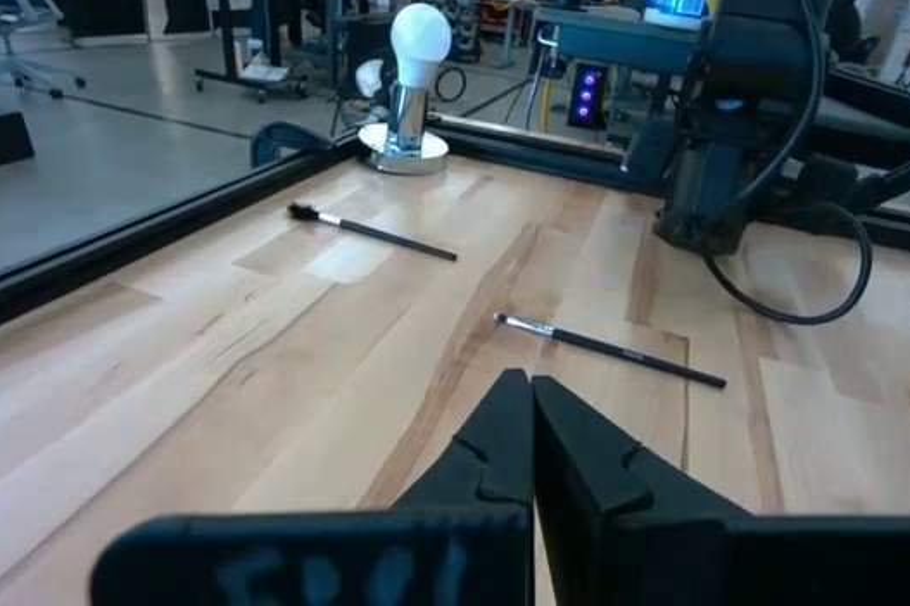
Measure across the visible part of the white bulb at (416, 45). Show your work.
True size ≈ 5.5 cm
Opposite edges: (392, 45), (449, 45)
Size in the image = 449 − 392 = 57 px
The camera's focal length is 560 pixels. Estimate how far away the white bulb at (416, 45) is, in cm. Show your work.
Distance = focal length × true size / size in the image = 560 × 5.5 / 57 = 54.0 cm
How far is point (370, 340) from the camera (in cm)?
32.5
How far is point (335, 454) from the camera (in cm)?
24.9
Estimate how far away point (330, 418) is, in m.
0.268
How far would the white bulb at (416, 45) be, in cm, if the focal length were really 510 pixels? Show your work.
Distance = focal length × true size / size in the image = 510 × 5.5 / 57 = 49.2 cm
